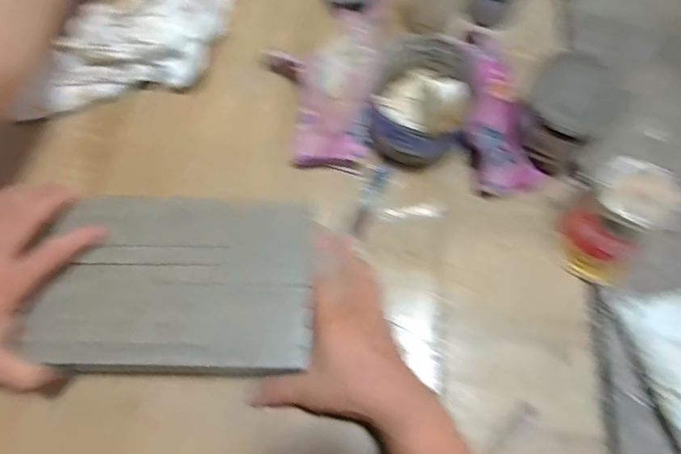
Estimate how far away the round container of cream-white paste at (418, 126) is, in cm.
46.9
